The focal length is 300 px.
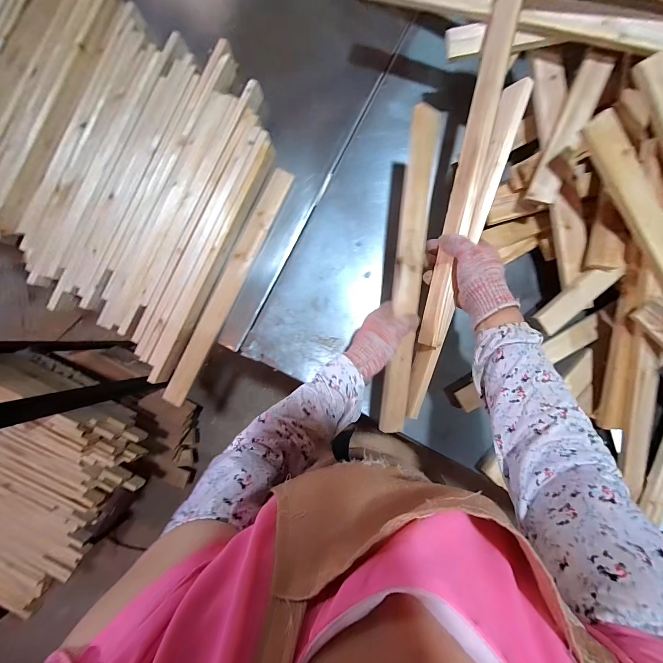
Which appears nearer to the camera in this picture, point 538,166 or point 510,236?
point 538,166

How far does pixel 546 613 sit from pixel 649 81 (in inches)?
24.49

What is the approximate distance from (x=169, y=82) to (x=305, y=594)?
2.573 ft

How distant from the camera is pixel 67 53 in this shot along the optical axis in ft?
1.823

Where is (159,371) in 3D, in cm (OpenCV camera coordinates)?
(-32.8, 7.7, 57.9)

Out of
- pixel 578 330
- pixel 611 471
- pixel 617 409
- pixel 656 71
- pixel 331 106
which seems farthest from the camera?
pixel 331 106

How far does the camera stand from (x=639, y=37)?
0.414 m

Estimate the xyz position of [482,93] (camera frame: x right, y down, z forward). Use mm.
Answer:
(212, -334, 425)

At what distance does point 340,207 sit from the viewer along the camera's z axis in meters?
0.594

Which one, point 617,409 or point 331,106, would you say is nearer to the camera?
point 617,409

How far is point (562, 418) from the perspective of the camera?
1.010ft

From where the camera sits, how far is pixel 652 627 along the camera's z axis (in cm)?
17.1

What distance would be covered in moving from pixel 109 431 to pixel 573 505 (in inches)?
38.87

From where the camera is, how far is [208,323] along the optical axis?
1.950 ft

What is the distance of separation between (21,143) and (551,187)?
941 millimetres

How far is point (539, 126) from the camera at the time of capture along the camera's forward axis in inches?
19.01

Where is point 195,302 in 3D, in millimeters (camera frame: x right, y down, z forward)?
(-263, -54, 587)

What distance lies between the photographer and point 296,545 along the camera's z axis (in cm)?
20.9

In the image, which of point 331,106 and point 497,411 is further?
point 331,106

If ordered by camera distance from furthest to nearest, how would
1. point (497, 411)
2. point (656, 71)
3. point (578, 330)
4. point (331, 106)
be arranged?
point (331, 106), point (578, 330), point (656, 71), point (497, 411)

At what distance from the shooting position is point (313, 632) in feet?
0.513

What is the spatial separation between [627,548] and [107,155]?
90.3 cm

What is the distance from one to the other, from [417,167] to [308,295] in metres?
0.283
